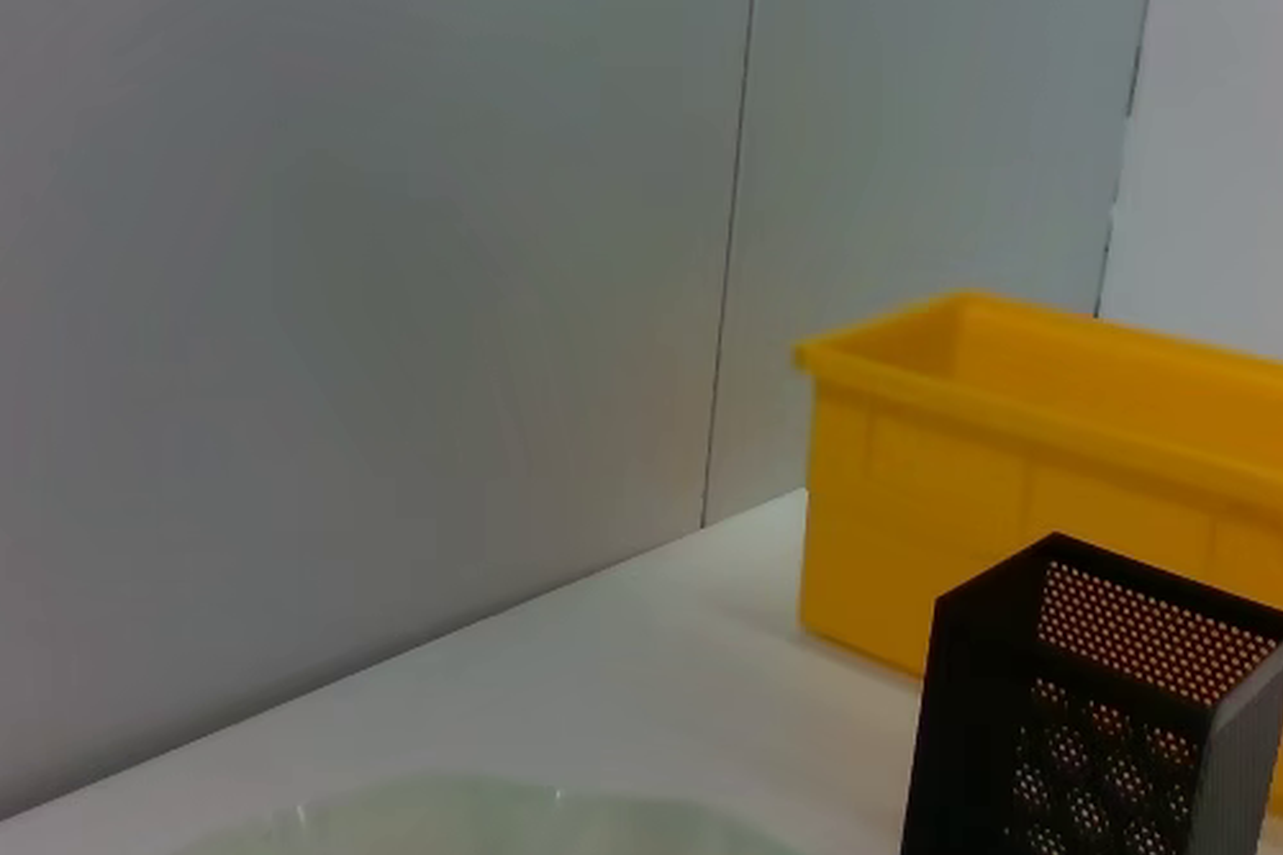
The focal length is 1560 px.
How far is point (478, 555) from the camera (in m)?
0.617
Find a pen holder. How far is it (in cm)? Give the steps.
Location: (1089, 738)
Opposite edges: (922, 703), (1276, 752)
Size in pixels = √((1276 - 922)² + (752 - 703)²) = 357 px
Physical size ≈ 9.2 cm
Depth = focal length · physical size / size in pixels = 1560 · 9.2 / 357 = 40.2 cm
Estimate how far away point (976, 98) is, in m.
0.836
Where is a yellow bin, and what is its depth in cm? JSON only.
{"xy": [1063, 455], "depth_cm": 53.7}
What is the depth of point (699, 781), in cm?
52.0
